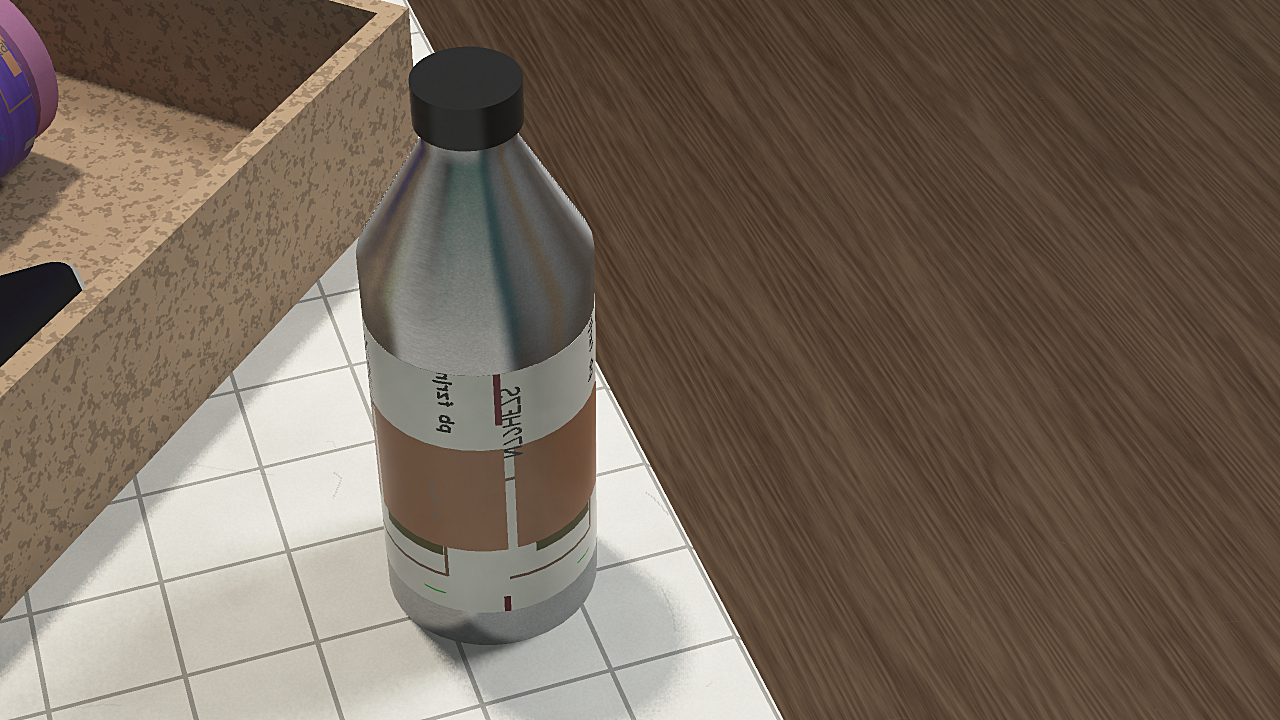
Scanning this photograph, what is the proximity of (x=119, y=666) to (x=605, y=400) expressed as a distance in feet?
0.627

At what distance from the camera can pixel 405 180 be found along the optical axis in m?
0.561

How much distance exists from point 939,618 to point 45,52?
1.179m

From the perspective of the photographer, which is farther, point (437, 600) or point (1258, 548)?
point (1258, 548)

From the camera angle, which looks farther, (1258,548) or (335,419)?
(1258,548)

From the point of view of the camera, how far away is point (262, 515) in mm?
685

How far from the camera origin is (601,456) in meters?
0.707

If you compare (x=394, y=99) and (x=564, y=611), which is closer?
(x=564, y=611)

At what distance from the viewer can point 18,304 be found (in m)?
0.748

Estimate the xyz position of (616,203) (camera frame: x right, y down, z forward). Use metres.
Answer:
(-0.025, -0.170, 2.257)

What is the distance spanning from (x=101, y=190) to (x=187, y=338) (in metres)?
0.138

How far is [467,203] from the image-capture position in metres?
0.551

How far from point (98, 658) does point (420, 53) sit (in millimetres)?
348

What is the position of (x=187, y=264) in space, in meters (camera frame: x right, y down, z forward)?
(-0.150, -0.032, 0.690)

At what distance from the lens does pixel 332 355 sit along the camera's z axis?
0.746 m

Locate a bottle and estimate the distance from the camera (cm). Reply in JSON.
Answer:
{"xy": [481, 365], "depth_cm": 56.8}

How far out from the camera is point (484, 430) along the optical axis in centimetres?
58.4

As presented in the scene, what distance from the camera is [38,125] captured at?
80.1 centimetres
